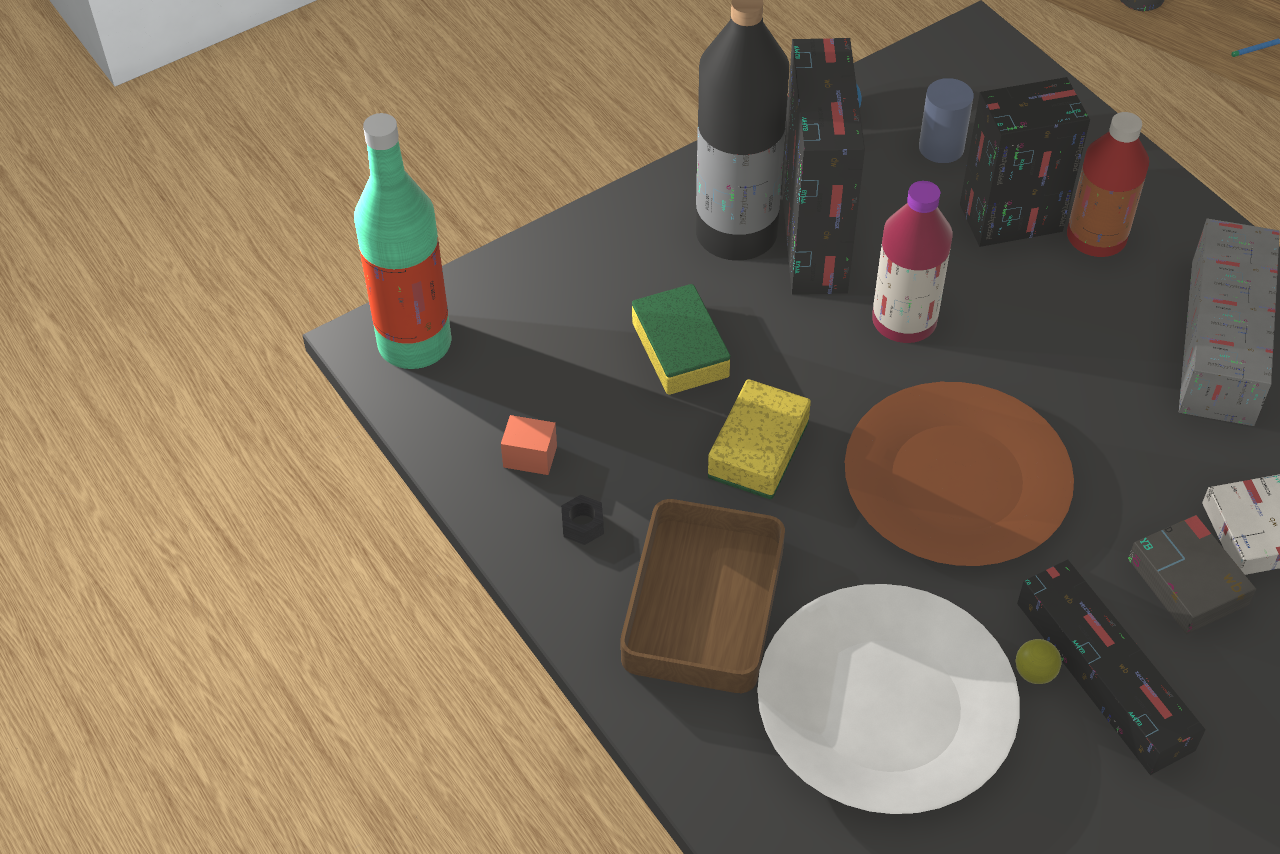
The vector from the cylinder at (x=945, y=120) to the box at (x=1110, y=667) has a length of 67 cm.
Looking at the spot at pixel (x=60, y=213) and the box at (x=1110, y=667), the one further back is the spot at pixel (x=60, y=213).
Between the spot at pixel (x=251, y=736) and the cylinder at (x=945, y=120), the object deeper in the scene is the spot at pixel (x=251, y=736).
